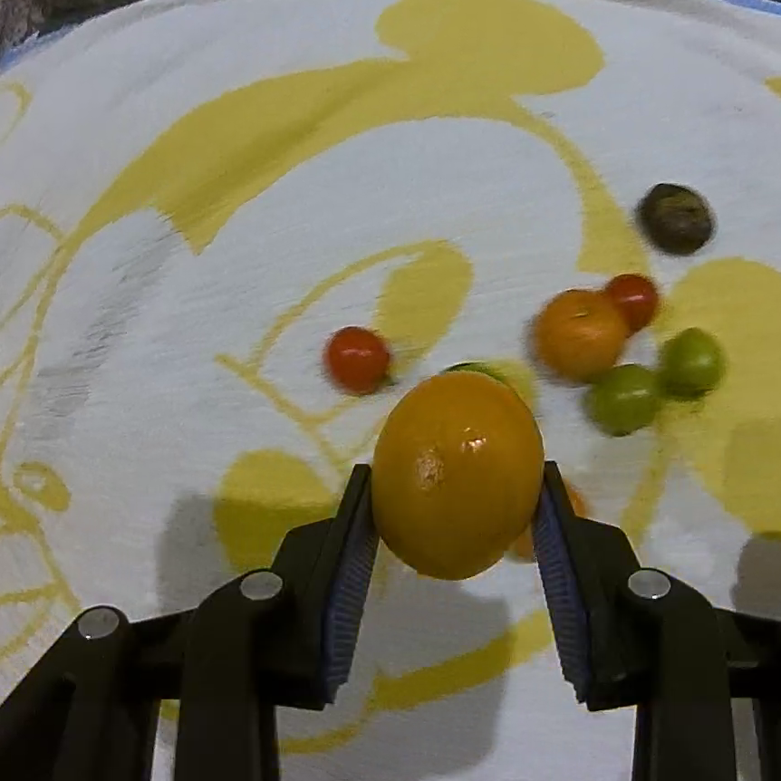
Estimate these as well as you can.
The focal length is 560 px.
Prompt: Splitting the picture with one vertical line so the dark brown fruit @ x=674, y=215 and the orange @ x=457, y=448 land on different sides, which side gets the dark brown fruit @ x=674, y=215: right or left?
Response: right

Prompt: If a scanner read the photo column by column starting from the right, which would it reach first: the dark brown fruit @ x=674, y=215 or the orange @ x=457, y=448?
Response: the dark brown fruit

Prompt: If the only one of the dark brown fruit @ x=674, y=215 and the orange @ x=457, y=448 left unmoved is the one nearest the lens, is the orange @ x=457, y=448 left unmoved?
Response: yes

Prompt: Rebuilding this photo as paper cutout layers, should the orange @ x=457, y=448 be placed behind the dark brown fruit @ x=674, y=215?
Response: no

